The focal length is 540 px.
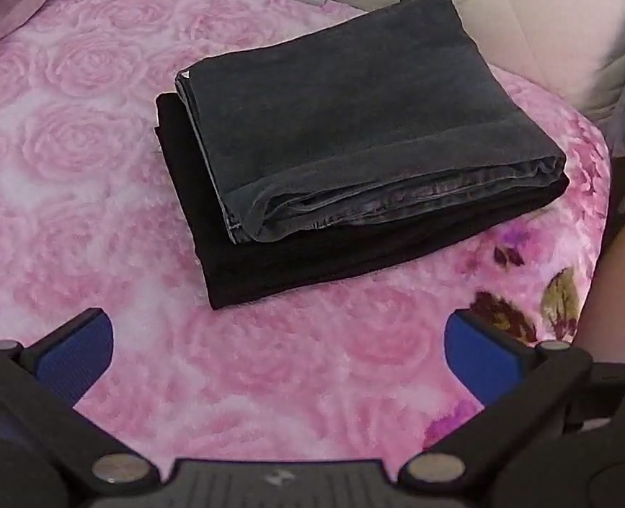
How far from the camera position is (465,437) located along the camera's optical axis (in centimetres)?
7.3

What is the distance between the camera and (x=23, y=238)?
1.541 ft

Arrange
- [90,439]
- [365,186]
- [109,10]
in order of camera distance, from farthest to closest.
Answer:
1. [109,10]
2. [365,186]
3. [90,439]

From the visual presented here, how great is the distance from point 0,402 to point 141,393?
1.138 ft

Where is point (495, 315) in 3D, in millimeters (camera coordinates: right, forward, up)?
(159, 448, -55)

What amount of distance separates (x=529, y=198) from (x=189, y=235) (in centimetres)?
32.7

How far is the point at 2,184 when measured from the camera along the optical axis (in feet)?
1.642

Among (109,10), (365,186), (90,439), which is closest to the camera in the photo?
(90,439)

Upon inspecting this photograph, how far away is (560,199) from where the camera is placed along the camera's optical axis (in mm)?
519

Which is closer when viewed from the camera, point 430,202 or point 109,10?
point 430,202

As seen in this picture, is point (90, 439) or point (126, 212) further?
point (126, 212)

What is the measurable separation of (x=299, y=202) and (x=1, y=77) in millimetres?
467

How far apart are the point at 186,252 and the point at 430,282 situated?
218 mm

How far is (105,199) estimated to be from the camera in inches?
19.72

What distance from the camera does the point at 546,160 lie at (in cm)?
47.7

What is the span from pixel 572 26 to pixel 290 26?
1.186 feet

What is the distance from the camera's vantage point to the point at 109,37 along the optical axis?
63.0cm

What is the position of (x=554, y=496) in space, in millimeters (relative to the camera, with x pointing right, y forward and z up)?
(30, 57, -31)

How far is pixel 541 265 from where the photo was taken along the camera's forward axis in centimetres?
47.8

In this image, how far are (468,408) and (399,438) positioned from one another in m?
0.062

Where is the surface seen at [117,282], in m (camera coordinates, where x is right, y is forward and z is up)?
(-0.171, 0.454, -0.028)

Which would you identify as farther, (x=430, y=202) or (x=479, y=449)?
(x=430, y=202)

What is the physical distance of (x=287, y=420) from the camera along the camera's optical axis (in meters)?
0.396
